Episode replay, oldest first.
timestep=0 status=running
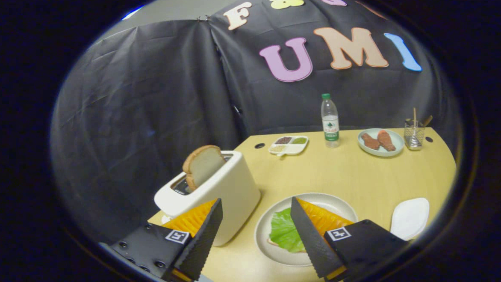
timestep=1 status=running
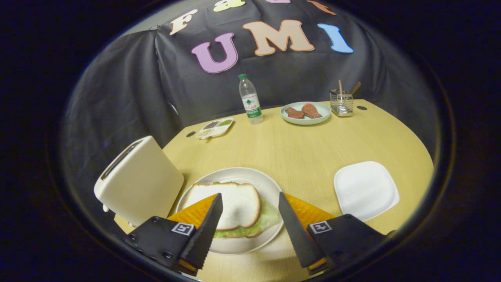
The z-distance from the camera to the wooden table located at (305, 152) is 0.318 metres.
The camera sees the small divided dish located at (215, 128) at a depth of 0.594 metres.
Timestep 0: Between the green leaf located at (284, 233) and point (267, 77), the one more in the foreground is the green leaf located at (284, 233).
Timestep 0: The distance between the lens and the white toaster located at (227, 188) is 0.248 metres.
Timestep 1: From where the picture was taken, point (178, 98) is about 0.829 metres away.
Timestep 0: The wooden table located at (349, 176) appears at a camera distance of 0.330 metres.
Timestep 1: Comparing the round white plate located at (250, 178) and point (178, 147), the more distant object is point (178, 147).
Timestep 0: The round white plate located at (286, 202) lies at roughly 0.307 metres from the camera.
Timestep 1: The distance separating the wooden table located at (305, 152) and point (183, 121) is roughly 0.988 metres.
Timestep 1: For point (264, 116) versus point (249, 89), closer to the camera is point (249, 89).
